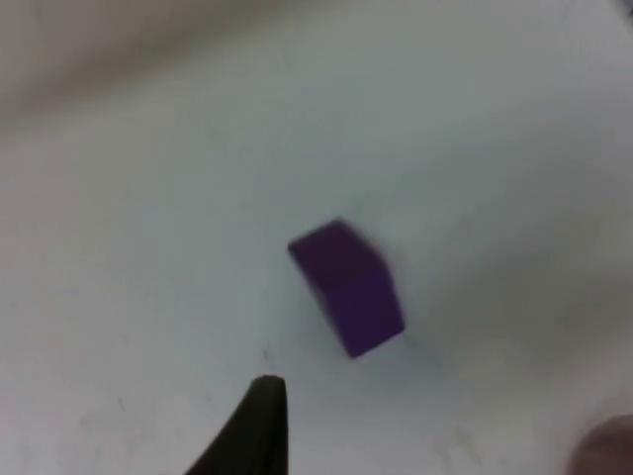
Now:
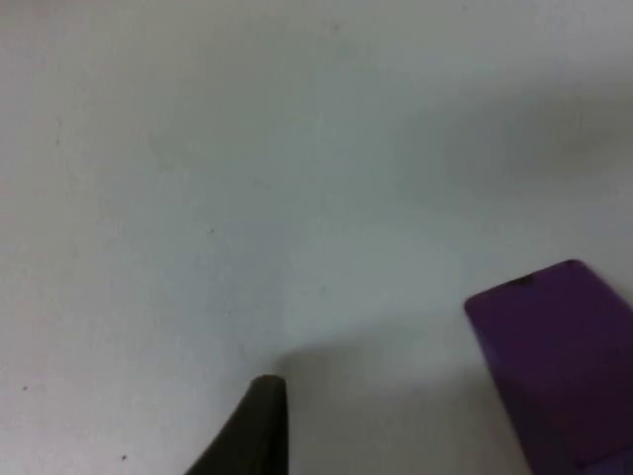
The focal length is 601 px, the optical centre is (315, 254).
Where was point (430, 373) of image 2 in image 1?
[276, 283]
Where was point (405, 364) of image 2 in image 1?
[262, 280]
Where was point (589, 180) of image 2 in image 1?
[350, 176]
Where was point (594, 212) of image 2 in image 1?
[354, 192]
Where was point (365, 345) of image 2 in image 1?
[241, 274]
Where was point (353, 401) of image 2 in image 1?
[237, 302]
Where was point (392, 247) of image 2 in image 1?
[250, 223]
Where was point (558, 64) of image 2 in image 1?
[328, 118]
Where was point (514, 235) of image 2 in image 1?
[314, 209]
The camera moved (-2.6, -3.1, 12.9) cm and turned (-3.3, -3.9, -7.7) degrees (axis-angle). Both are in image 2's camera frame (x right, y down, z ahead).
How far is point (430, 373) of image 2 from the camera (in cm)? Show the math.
Match in image 1: (276, 283)
Lens distortion: small
Corrected for the turn = (276, 283) rotated by (3.3, 3.9, 7.7) degrees = (316, 246)
Disparity in y = 246 - 373 = -127 px
Pixels from centre = 246 - 254 = -8 px
Depth = (focal length * move down - pixels from centre * move ahead) / disparity = (601 * (-3.1) - (-8) * 12.9) / (-127) = (-1863.1 - (-103.2)) / (-127) = -1759.9 / (-127) = 13.9 cm
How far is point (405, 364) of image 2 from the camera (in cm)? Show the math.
Match in image 1: (262, 280)
Lens distortion: small
Corrected for the turn = (262, 280) rotated by (3.3, 3.9, 7.7) degrees = (302, 241)
Disparity in y = 241 - 364 = -123 px
Pixels from centre = 241 - 254 = -13 px
Depth = (focal length * move down - pixels from centre * move ahead) / disparity = (601 * (-3.1) - (-13) * 12.9) / (-123) = (-1863.1 - (-167.7)) / (-123) = -1695.4 / (-123) = 13.8 cm
